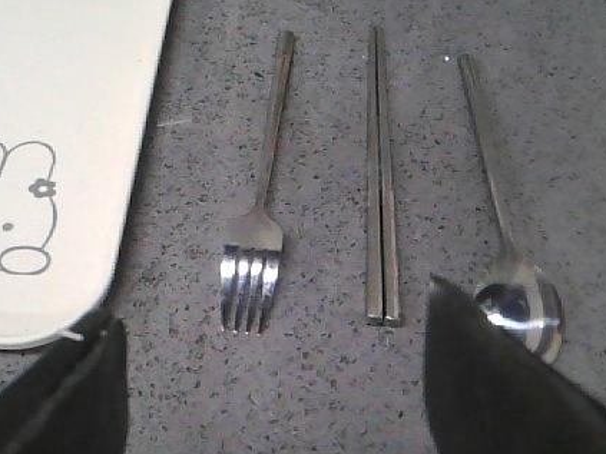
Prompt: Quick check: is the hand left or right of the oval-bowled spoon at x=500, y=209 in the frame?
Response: left

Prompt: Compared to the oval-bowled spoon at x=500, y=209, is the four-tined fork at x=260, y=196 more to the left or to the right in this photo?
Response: left

